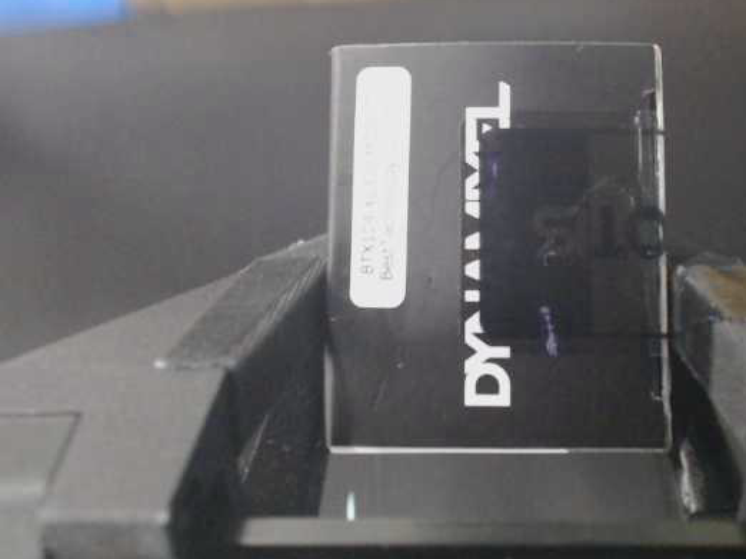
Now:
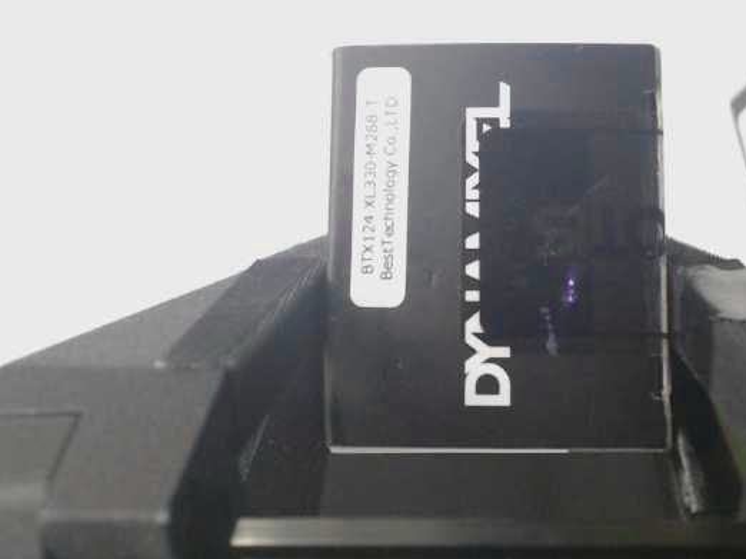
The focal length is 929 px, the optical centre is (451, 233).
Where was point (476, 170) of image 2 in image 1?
moved
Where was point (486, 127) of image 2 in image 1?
moved
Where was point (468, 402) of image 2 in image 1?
moved
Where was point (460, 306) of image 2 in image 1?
moved
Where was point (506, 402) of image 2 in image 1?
moved
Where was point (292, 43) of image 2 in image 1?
out of view
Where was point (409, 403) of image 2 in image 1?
moved
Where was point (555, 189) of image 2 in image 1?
moved
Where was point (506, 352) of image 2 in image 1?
moved
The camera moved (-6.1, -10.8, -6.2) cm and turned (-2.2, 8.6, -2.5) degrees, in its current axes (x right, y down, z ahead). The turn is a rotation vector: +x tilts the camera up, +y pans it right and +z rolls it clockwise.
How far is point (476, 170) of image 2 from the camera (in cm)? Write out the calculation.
In image 1: it moved, so can't triangulate
Estimated depth ≈ 12.9 cm
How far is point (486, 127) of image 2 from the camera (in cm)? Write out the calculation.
In image 1: it moved, so can't triangulate
Estimated depth ≈ 12.9 cm
